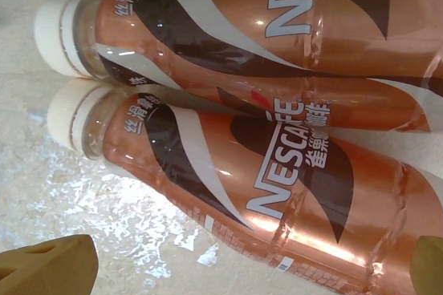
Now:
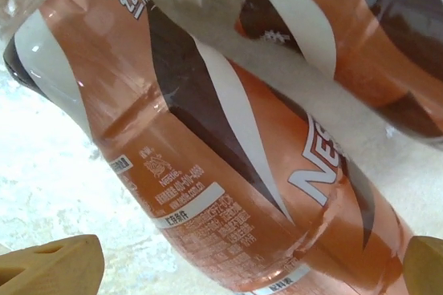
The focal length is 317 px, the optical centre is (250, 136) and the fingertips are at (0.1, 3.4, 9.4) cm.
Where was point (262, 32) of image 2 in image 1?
[128, 80]
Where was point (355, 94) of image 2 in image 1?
[204, 98]
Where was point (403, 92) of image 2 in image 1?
[216, 88]
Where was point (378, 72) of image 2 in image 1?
[195, 80]
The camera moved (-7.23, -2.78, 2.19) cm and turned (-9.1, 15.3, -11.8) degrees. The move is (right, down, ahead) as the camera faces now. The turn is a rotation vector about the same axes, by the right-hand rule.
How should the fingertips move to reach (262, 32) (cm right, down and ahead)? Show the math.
Same point in image 1: (128, 80)
Lens distortion: small
Without the rotation = (128, 80) rotated by (9.1, -15.3, 11.8) degrees = (31, -27)
Parallax in x = 31 − 262 = -231 px
Pixels from centre = 31 − 250 = -219 px
Depth = (focal length × move right − pixels from centre × move ahead) ÷ parallax = (317 × (-7.23) − (-219) × 2.19) ÷ (-231) = (-2291.91 − (-479.61)) ÷ (-231) = -1812.3 ÷ (-231) = 7.8 cm
Right of the camera = (x − centre x) × depth ÷ focal length = (262 − 250) × 7.8 ÷ 317 = 0.3 cm
Down from the camera = (y − centre y) × depth ÷ focal length = (32 − 136) × 7.8 ÷ 317 = -2.6 cm
Offset = (right, down, depth) − fingertips = (0.3, -2.6, 7.8) − (0.1, 3.4, 9.4) = (0.2, -6.0, -1.6) cm
Is that point where the fingertips would close? no
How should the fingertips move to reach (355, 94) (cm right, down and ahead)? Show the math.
Same point in image 1: (204, 98)
Lens distortion: small
Without the rotation = (204, 98) rotated by (9.1, -15.3, 11.8) degrees = (124, 21)
Parallax in x = 124 − 355 = -231 px
Pixels from centre = 124 − 250 = -126 px
Depth = (focal length × move right − pixels from centre × move ahead) ÷ parallax = (317 × (-7.23) − (-126) × 2.19) ÷ (-231) = (-2291.91 − (-275.94)) ÷ (-231) = -2015.97 ÷ (-231) = 8.7 cm
Right of the camera = (x − centre x) × depth ÷ focal length = (355 − 250) × 8.7 ÷ 317 = 2.9 cm
Down from the camera = (y − centre y) × depth ÷ focal length = (94 − 136) × 8.7 ÷ 317 = -1.2 cm
Offset = (right, down, depth) − fingertips = (2.9, -1.2, 8.7) − (0.1, 3.4, 9.4) = (2.8, -4.6, -0.7) cm
Is that point where the fingertips would close? no
